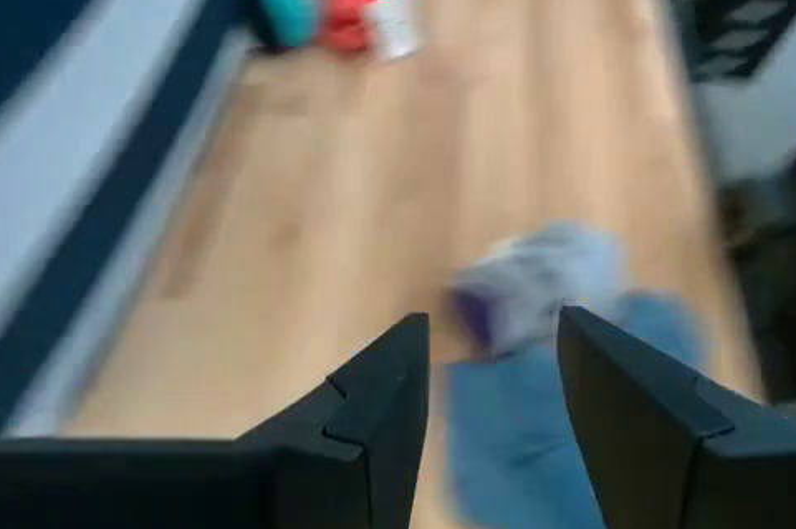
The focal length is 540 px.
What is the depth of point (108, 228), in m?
0.29
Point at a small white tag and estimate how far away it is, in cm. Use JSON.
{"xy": [389, 14], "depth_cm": 46.0}
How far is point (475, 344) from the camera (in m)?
0.34
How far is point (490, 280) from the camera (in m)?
0.32
